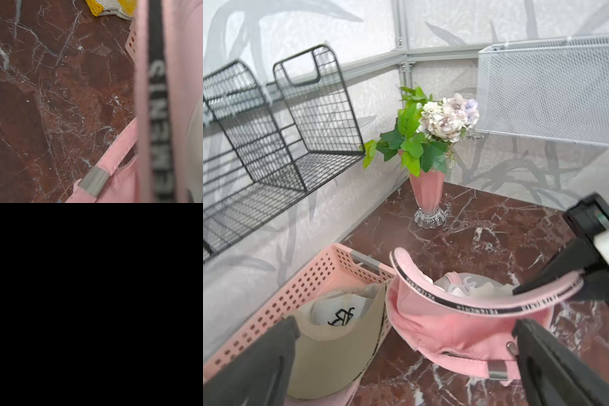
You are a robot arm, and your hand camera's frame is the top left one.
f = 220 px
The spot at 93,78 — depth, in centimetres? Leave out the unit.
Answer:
39.4
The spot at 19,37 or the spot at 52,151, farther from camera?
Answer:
spot at 19,37
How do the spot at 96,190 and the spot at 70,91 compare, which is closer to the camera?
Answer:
spot at 96,190
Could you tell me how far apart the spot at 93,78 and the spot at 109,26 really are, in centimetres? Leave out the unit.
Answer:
12.8
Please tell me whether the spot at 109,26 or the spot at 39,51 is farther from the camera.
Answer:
spot at 109,26
